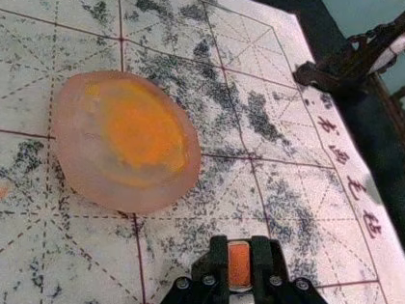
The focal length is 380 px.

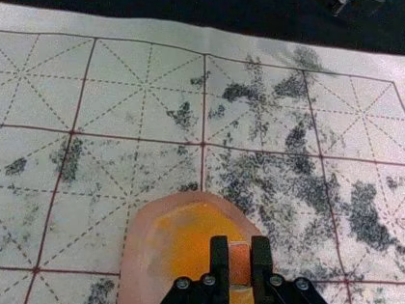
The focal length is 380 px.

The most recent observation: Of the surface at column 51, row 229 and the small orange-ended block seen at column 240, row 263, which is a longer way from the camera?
surface at column 51, row 229
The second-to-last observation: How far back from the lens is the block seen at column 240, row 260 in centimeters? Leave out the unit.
16.1
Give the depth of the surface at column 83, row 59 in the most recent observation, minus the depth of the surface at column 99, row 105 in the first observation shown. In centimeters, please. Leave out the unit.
8.2
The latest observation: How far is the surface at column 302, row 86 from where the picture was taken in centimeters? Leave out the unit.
35.1
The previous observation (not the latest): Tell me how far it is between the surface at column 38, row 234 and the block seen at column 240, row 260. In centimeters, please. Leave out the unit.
10.5
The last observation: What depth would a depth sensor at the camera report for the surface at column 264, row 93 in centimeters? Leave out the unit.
33.9
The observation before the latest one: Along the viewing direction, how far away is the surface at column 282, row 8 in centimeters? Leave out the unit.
49.4
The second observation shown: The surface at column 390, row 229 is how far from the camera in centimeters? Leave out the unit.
28.3
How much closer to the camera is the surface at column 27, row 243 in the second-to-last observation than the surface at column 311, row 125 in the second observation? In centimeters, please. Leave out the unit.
13.3
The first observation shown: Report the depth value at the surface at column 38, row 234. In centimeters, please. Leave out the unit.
19.8
